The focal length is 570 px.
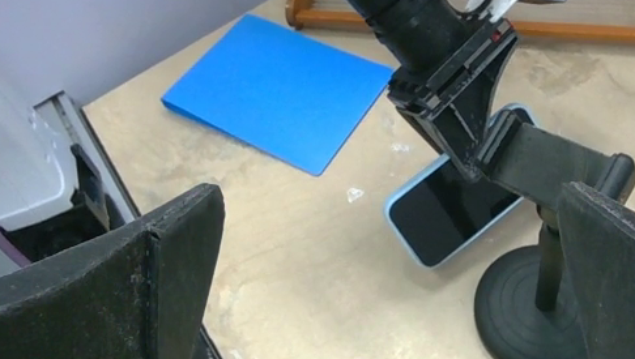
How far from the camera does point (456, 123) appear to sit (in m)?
0.422

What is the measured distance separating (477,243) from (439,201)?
7.2 cm

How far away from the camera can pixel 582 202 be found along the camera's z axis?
0.410ft

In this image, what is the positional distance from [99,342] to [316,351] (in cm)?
41.1

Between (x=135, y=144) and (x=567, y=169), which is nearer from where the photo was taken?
(x=567, y=169)

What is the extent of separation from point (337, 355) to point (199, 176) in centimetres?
25.1

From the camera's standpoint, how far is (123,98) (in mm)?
728

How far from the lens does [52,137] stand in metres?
0.436

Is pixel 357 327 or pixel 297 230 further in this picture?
pixel 297 230

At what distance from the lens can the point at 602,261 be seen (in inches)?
4.44

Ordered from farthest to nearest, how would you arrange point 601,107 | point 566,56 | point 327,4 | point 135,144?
point 327,4
point 135,144
point 566,56
point 601,107

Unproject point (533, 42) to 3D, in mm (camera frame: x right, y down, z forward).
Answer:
(247, -156, 613)

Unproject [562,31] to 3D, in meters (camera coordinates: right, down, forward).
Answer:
(0.269, -0.162, 0.584)

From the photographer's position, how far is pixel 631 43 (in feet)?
1.888

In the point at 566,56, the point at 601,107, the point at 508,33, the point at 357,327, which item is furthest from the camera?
the point at 566,56

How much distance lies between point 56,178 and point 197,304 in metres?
0.330

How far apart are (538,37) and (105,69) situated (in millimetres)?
542

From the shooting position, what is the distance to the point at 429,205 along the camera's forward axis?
0.457m

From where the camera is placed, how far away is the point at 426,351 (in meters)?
0.461

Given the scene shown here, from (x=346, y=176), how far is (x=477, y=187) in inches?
6.07

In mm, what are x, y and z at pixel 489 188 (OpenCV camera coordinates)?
(144, 8, 464)

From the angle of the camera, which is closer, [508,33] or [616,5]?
[508,33]

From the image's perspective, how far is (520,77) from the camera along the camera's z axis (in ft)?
1.936
